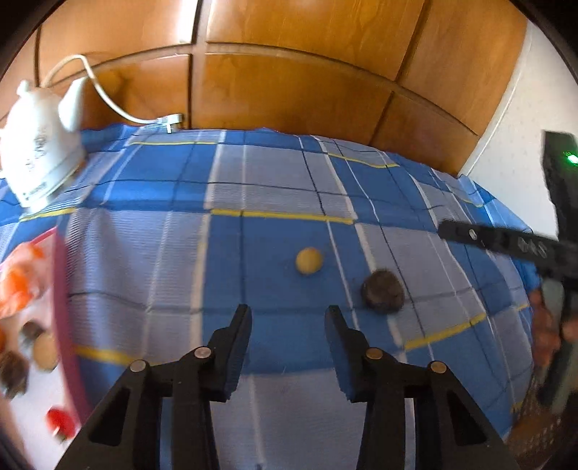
Input: Is the cloth near <181, 227> closest to the right or left edge of the photo?
Output: left
Input: Tapping the cloth near <181, 227> on its right edge sends it which way, toward the centre or away from the centre of the image?
Output: away from the centre
